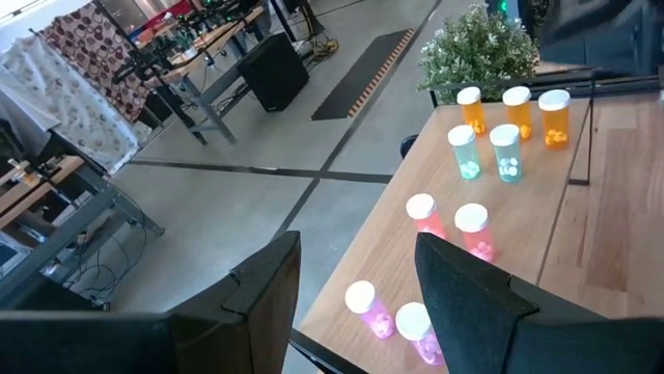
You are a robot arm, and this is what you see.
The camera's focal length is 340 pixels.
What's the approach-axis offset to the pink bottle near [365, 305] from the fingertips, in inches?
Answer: 4.9 in
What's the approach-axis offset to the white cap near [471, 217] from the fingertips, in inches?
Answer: 6.4 in
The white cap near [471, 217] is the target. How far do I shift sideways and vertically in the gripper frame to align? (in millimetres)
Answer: Right by 106 mm and down by 64 mm
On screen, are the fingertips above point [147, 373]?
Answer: Yes
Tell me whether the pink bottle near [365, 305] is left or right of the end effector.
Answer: Right
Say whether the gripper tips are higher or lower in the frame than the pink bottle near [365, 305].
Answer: Higher
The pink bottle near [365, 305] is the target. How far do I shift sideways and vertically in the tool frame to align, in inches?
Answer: Right by 0.6 in and down by 4.9 in
